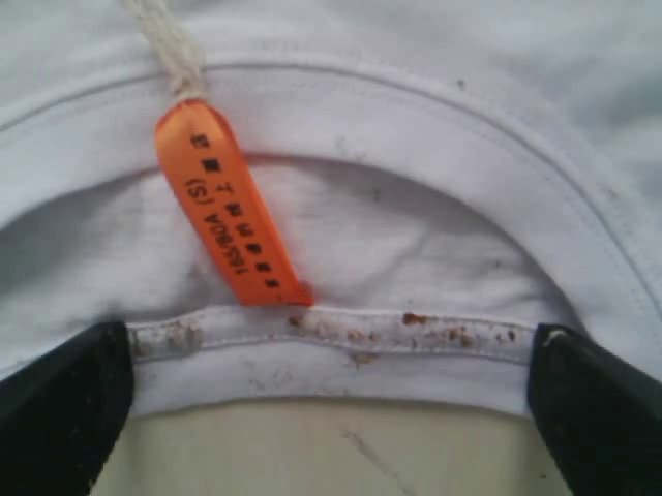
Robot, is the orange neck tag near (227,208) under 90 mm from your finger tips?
Yes.
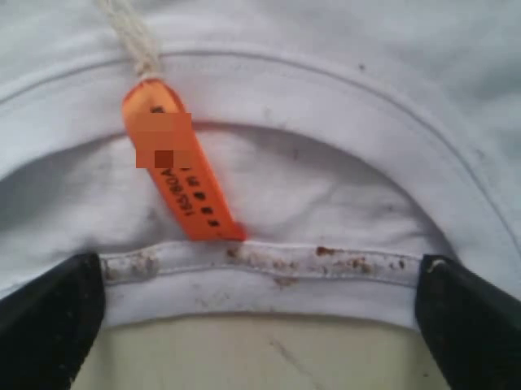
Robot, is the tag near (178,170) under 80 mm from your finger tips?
Yes.
